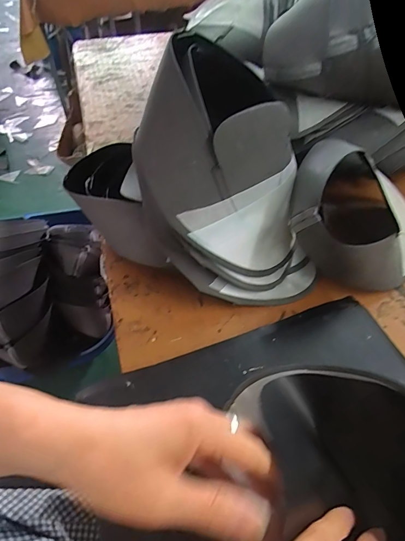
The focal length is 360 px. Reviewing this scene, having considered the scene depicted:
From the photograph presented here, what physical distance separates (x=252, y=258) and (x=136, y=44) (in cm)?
77.9

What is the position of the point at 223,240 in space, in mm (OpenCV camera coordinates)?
(22, -31, 367)

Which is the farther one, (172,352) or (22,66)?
(22,66)

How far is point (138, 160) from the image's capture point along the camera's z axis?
1.196ft

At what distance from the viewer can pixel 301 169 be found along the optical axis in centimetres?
42.2

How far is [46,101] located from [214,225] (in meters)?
2.16

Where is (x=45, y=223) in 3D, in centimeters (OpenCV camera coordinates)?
(-47.2, -14.0, 106.9)

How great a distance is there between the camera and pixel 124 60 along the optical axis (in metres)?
0.86

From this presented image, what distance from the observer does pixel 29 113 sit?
2.05 m

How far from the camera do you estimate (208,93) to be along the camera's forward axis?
0.34 metres

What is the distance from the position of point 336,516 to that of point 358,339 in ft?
0.57

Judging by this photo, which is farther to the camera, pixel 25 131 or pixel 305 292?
pixel 25 131

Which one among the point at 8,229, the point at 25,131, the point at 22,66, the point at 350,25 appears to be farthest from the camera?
the point at 22,66

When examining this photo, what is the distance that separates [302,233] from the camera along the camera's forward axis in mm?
372

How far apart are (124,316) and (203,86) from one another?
9.88 inches

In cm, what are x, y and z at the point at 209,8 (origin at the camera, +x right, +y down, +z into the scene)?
(1.3, -46.3, 62.8)

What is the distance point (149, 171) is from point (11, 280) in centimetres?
66.4

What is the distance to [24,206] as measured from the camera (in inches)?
62.38

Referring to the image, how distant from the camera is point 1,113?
203.9 centimetres

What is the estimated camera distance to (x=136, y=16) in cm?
149.8

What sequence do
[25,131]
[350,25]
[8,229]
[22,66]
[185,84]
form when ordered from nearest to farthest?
1. [185,84]
2. [350,25]
3. [8,229]
4. [25,131]
5. [22,66]

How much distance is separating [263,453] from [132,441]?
8.4 cm

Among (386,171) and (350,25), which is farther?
(386,171)
